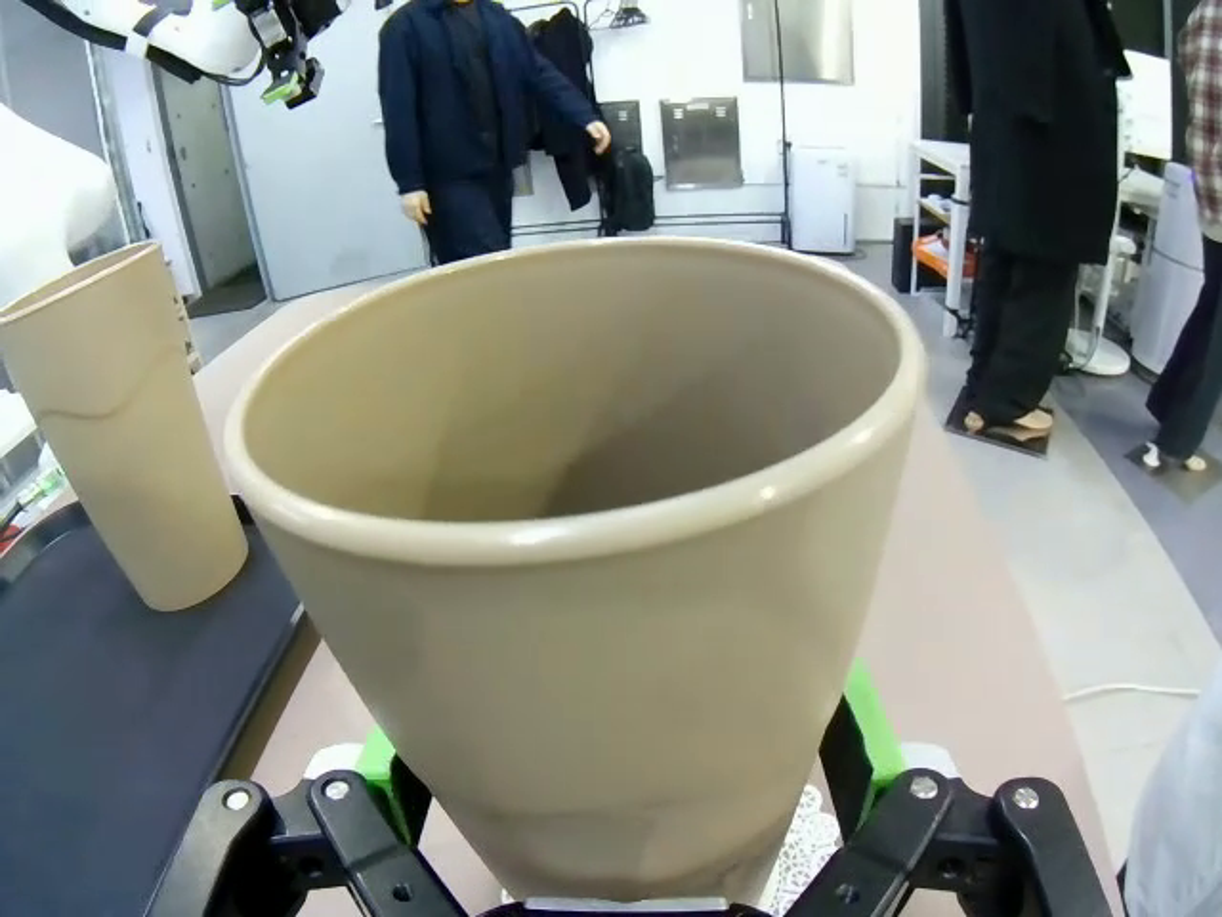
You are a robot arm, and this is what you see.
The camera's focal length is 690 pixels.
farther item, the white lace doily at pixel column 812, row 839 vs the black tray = the black tray
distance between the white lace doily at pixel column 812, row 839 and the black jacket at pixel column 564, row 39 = 369.4 centimeters
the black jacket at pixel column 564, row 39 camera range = 302.3 centimeters
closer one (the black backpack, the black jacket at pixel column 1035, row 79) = the black jacket
